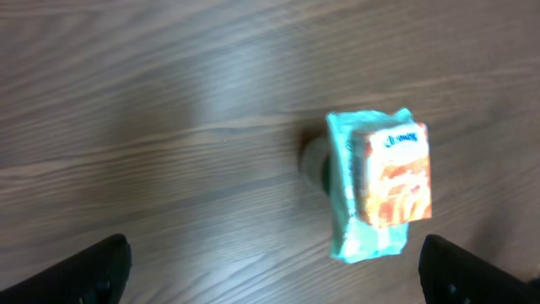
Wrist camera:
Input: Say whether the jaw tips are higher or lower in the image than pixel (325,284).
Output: higher
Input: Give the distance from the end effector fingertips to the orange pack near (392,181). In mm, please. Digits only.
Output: 142
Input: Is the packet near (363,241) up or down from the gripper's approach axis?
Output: down
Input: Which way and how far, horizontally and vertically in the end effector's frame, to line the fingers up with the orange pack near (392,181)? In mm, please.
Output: 91 to the right and 37 down
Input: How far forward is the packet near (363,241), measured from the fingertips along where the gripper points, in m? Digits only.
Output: 0.100
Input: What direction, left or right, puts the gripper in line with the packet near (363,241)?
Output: right
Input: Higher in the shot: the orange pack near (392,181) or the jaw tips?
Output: the orange pack near (392,181)
